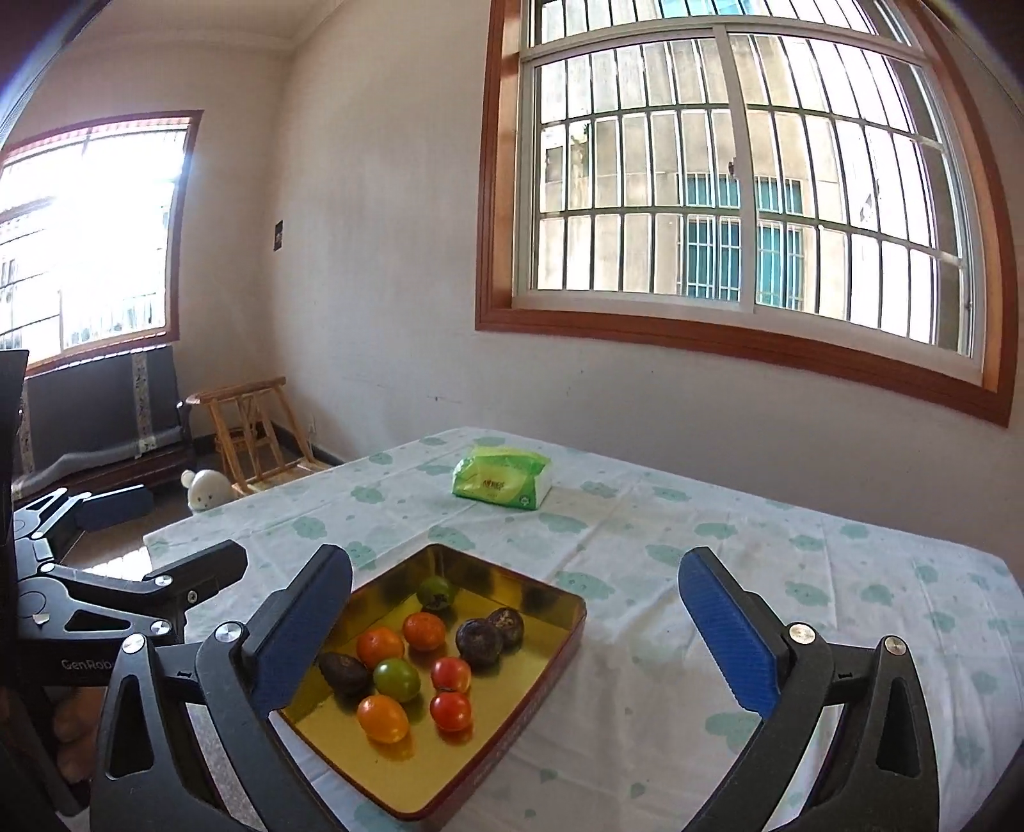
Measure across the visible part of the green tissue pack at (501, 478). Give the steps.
Physical size ~ 8.6 cm
Edge pixels: (497, 504), (508, 447)
Apparent size = sqrt((508 - 497)**2 + (504 - 447)**2) = 58 px
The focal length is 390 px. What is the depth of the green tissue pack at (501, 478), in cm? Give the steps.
Distance = focal length * physical size / apparent size = 390 * 8.6 / 58 = 57.8 cm
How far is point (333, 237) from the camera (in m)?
1.61
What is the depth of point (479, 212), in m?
1.07
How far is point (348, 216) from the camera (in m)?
1.51
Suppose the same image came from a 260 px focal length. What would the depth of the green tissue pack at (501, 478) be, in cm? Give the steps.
Distance = focal length * physical size / apparent size = 260 * 8.6 / 58 = 38.6 cm
